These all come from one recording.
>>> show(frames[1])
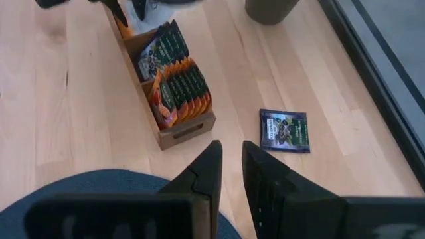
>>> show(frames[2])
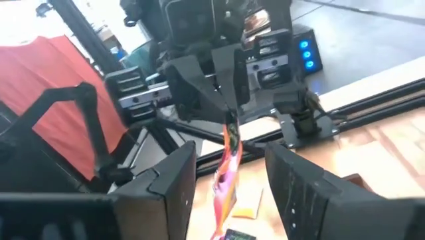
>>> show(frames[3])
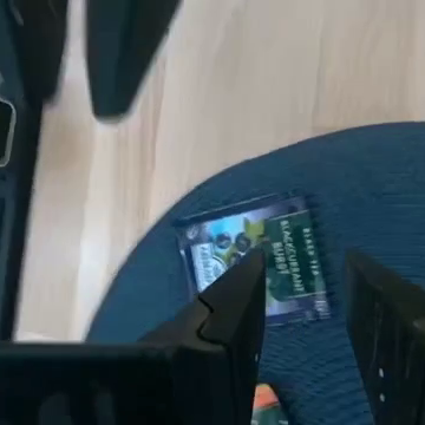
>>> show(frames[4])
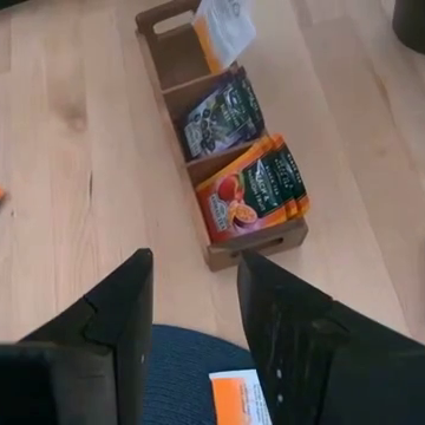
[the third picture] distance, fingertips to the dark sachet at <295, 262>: 8.6 cm
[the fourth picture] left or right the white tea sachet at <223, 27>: right
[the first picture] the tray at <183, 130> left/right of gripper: left
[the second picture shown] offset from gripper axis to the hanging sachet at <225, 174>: 0.2 cm left and 3.1 cm down
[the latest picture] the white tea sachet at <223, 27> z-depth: 31.7 cm
